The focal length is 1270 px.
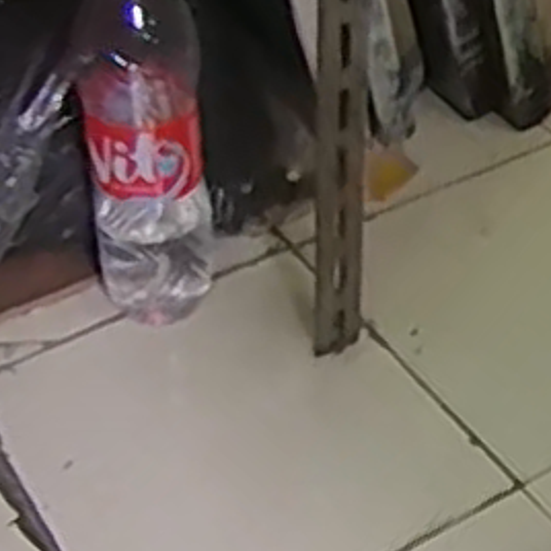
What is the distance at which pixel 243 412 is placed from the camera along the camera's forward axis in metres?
0.956

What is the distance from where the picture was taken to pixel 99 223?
0.996 metres

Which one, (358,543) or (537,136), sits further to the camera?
(537,136)

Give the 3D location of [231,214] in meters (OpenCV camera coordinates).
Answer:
(-0.038, -0.053, 1.096)

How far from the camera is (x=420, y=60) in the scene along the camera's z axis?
122.9 centimetres

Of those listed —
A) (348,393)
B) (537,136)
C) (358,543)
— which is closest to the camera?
(358,543)

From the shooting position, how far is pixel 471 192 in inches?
45.28

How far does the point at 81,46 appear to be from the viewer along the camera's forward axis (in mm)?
942

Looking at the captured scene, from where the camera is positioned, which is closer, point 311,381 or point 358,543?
point 358,543

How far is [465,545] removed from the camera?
2.794 feet

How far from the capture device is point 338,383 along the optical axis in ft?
3.212

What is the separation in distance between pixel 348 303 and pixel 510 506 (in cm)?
20.1

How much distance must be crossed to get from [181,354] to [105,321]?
7.4 cm

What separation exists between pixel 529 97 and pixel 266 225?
0.945 ft

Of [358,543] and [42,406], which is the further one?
[42,406]

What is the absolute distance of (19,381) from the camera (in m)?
0.995

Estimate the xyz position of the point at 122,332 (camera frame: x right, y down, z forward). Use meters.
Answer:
(-0.123, 0.045, 1.027)

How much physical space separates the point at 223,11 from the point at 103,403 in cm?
33.1

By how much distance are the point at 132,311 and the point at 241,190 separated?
0.474ft

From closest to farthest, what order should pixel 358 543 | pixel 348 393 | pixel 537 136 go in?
pixel 358 543
pixel 348 393
pixel 537 136

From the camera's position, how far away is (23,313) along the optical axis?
3.392 ft

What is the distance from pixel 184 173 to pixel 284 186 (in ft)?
0.817

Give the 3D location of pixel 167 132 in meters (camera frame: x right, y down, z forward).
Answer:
(-0.077, -0.102, 0.897)
